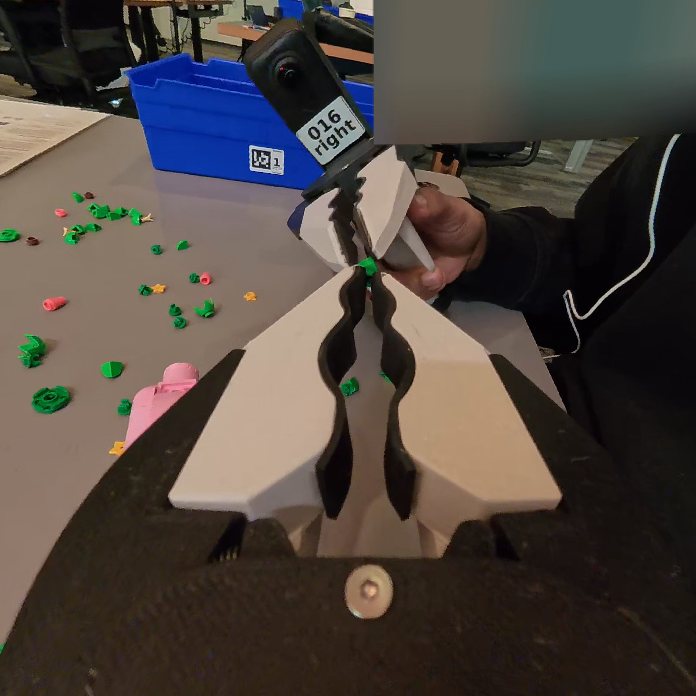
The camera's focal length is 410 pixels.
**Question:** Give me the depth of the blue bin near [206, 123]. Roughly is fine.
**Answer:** ~45 centimetres.

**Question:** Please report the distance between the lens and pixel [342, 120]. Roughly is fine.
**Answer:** ~26 centimetres.

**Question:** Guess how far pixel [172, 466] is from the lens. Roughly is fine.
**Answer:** ~7 centimetres.

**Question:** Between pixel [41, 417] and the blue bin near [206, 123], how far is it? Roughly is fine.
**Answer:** ~36 centimetres.

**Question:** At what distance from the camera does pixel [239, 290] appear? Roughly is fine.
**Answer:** ~33 centimetres.

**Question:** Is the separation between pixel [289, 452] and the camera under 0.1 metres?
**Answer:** Yep.

